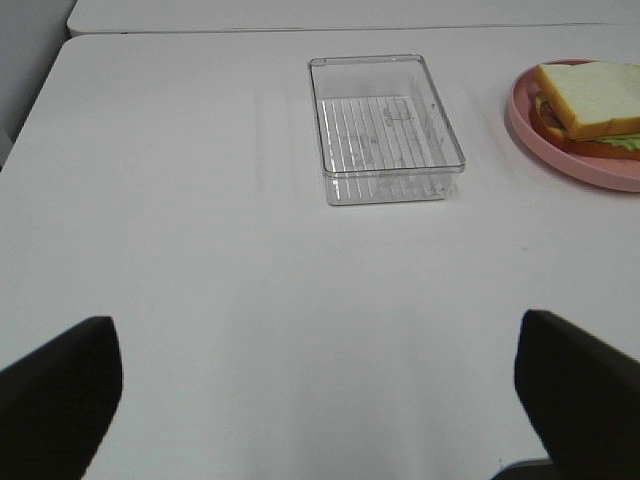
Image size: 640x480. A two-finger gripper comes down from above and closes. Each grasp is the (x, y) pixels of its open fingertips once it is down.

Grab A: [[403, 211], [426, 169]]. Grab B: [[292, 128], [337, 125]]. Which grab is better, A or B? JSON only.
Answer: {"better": "B", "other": "off_balance"}

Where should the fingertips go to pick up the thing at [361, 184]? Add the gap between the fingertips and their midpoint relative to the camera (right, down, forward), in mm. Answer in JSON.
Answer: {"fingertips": [[417, 143], [465, 143]], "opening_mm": 50, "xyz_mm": [129, -77, 516]}

